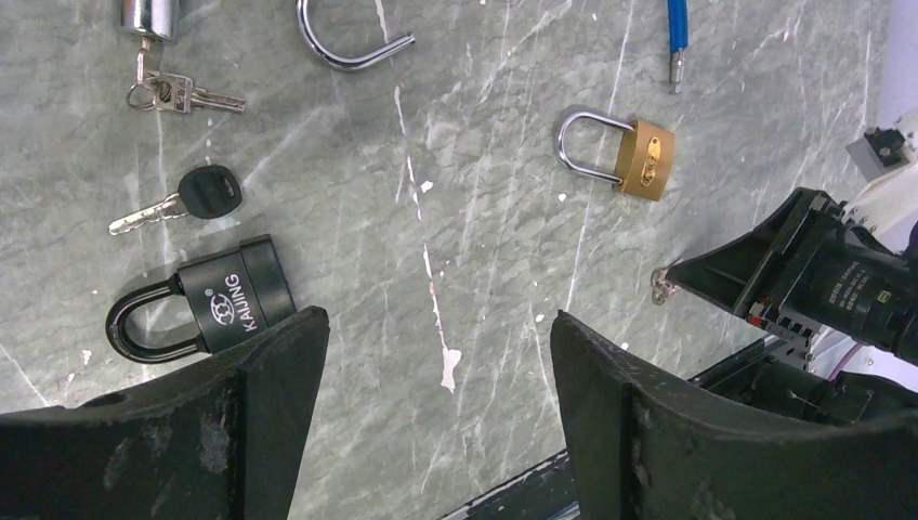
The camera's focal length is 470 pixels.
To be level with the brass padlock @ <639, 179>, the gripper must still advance 0.205 meters.
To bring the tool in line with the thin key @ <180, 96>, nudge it left.
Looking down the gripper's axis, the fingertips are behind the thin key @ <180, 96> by 0.127 meters.
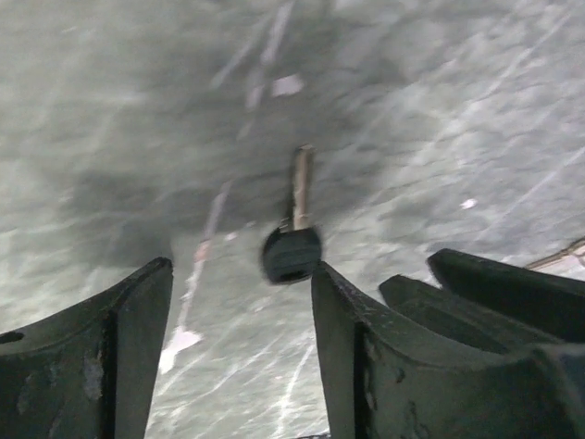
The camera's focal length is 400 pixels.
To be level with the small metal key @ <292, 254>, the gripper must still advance 0.011 meters.
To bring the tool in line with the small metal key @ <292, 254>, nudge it right.
